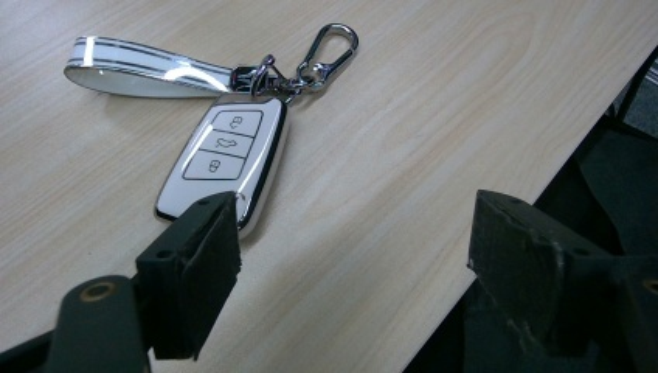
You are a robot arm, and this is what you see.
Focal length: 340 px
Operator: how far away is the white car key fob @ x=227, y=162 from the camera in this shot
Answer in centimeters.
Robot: approximately 13.2cm
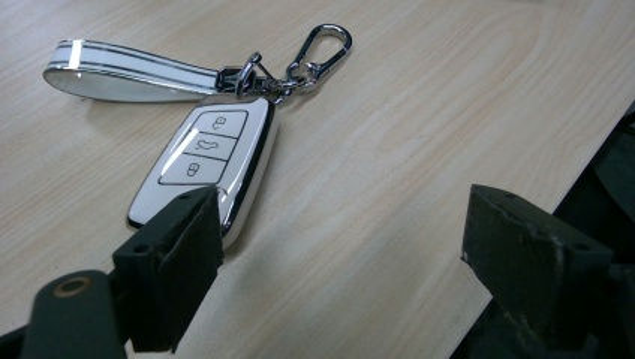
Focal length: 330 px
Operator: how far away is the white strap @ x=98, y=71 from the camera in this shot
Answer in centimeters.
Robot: approximately 13.2cm
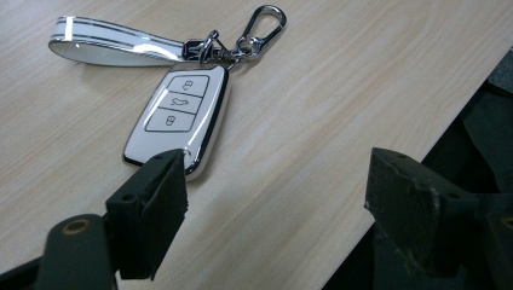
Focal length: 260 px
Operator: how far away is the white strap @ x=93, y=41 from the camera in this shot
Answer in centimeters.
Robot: approximately 13.8cm
